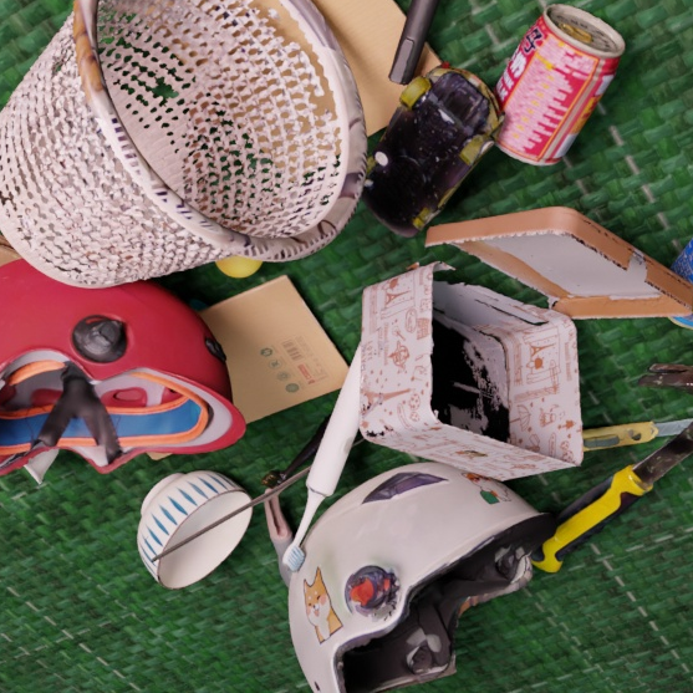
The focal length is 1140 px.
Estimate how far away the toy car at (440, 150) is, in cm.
82.1
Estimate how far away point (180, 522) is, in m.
1.05
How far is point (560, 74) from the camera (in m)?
0.75
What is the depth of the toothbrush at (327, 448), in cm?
100.0
